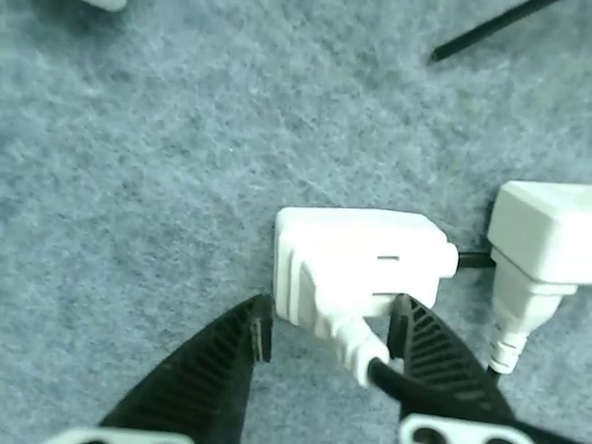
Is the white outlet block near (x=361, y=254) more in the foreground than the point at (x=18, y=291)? Yes.
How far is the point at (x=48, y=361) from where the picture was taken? 16.9 cm.
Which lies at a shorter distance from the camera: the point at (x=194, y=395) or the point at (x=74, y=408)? The point at (x=194, y=395).
